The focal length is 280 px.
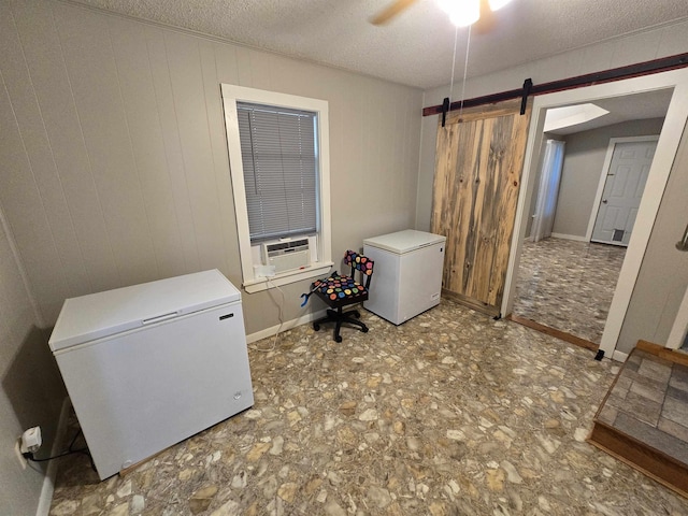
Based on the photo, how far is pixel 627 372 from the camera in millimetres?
1863

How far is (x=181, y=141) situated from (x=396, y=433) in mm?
2272

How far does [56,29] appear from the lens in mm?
1404

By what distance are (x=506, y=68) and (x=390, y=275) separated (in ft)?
6.82

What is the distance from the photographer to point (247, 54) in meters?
1.95

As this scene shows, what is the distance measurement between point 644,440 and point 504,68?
2.77 metres

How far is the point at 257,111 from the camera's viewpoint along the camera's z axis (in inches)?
83.7

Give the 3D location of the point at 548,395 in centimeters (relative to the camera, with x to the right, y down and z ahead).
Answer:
(138, 92, 186)

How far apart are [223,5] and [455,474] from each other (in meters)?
2.69

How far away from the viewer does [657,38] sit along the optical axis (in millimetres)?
1739

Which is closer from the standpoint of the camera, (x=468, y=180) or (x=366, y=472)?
(x=366, y=472)

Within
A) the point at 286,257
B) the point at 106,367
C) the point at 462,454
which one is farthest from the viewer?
the point at 286,257

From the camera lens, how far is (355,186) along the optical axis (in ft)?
9.13

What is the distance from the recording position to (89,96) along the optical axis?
1.52m

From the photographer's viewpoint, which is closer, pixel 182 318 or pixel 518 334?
pixel 182 318

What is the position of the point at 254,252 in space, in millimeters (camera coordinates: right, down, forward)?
(-772, -51, 2383)

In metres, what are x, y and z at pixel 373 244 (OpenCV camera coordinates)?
(0.29, -0.13, 2.75)

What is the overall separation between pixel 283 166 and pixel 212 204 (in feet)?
2.20

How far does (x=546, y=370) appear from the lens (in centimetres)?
209

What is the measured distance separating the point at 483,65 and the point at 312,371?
2879 mm

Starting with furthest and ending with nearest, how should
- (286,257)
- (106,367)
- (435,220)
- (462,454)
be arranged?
(435,220) > (286,257) > (462,454) > (106,367)

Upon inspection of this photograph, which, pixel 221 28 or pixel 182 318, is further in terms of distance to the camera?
pixel 221 28

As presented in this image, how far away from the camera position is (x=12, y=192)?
4.71 ft
